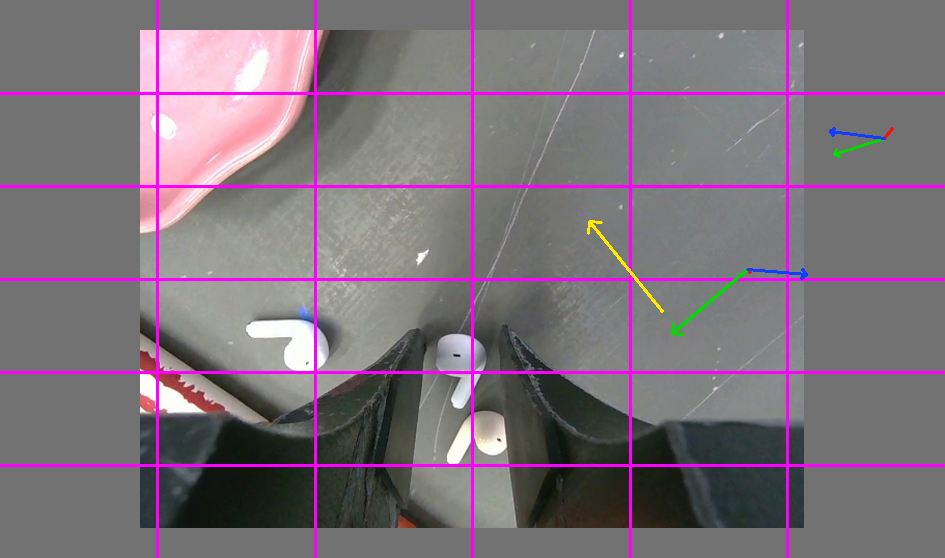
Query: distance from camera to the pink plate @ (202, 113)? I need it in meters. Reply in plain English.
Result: 0.121 m from the camera.
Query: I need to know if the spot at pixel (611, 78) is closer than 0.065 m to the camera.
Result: No.
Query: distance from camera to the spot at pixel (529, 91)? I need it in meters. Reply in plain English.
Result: It's roughly 0.126 m from the lens.
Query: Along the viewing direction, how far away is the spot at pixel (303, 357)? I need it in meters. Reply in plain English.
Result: 0.144 m from the camera.
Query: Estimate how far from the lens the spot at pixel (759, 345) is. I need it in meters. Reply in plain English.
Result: 0.149 m, roughly.
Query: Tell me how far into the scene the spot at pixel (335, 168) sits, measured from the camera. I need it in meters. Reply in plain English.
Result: Maybe 0.135 m.
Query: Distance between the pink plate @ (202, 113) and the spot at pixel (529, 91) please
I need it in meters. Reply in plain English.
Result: Looks like 0.100 m.
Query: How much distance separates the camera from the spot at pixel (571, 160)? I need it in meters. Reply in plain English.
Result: 0.132 m, roughly.
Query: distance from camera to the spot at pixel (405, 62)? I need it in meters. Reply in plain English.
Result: Somewhere near 0.124 m.
